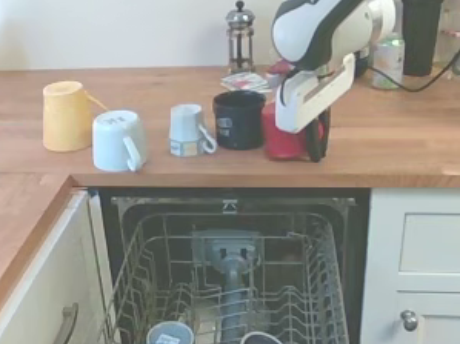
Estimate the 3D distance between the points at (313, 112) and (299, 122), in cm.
4.2
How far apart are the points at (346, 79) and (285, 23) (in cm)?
28.3
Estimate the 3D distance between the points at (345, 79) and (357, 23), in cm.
23.8
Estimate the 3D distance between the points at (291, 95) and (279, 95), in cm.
1.8
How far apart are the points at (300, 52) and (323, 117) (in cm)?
25.0
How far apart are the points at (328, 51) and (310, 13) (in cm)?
6.1
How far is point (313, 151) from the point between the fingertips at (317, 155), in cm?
2.2
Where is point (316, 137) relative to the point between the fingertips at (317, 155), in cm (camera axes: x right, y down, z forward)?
-1.3, -3.2, -4.2
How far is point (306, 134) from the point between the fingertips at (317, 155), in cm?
5.5
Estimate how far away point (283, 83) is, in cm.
92.0
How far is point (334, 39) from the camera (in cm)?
78.9
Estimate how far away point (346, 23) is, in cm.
80.0
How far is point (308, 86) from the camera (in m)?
0.944
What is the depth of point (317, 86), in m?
0.973
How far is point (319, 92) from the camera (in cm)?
97.6
